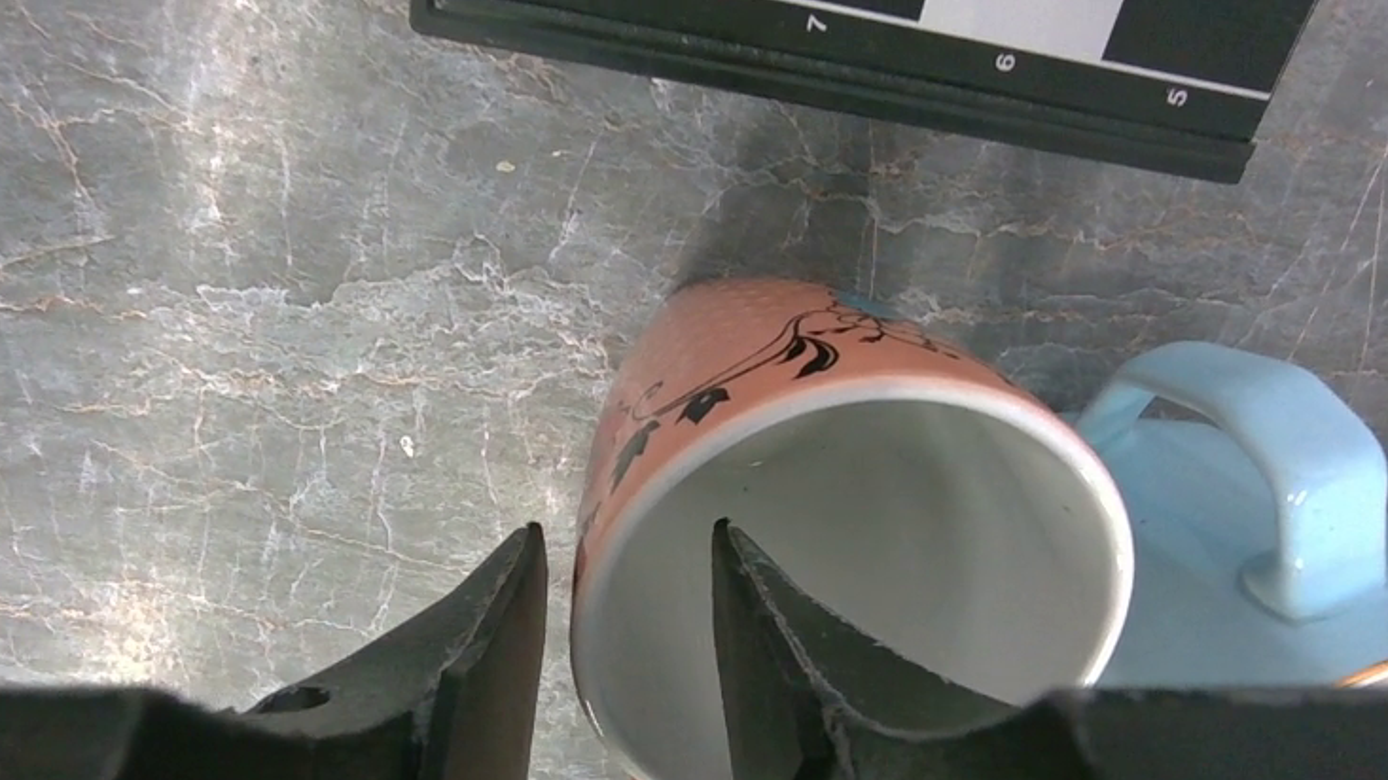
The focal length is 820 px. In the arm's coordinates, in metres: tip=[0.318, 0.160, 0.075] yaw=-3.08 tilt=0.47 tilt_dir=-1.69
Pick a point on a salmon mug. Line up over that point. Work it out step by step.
Salmon mug: at (729, 353)
Going straight down, the gripper lands at: (629, 543)
Offset right in the picture ≈ 0.014 m
Offset up in the picture ≈ 0.040 m
Picture right, in the arm's axes = (cos(yaw), sin(yaw)) = (cos(-3.08), sin(-3.08)) = (-0.998, -0.062)
Picture up, in the arm's axes = (-sin(yaw), cos(yaw)) = (0.062, -0.998)
Move = offset right × picture right + offset up × picture up = 0.014 × (-0.998, -0.062) + 0.040 × (0.062, -0.998) = (-0.011, -0.041) m
New position = tip + move = (0.318, 0.160) + (-0.011, -0.041) = (0.307, 0.119) m
Length of the move = √((-0.011)² + (-0.041)²) = 0.042 m
Lined up before moving (within 0.02 m)? 0.042 ≥ 0.02, so no
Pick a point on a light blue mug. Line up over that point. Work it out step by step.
Light blue mug: at (1241, 561)
Going straight down, the gripper lands at: (629, 543)
Offset right in the picture ≈ 0.105 m
Offset up in the picture ≈ 0.002 m
Picture right, in the arm's axes = (cos(yaw), sin(yaw)) = (cos(-3.08), sin(-3.08)) = (-0.998, -0.062)
Picture up, in the arm's axes = (-sin(yaw), cos(yaw)) = (0.062, -0.998)
Move = offset right × picture right + offset up × picture up = 0.105 × (-0.998, -0.062) + 0.002 × (0.062, -0.998) = (-0.105, -0.009) m
New position = tip + move = (0.318, 0.160) + (-0.105, -0.009) = (0.213, 0.151) m
Length of the move = √((-0.105)² + (-0.009)²) = 0.105 m
Lined up before moving (within 0.02 m)? 0.105 ≥ 0.02, so no
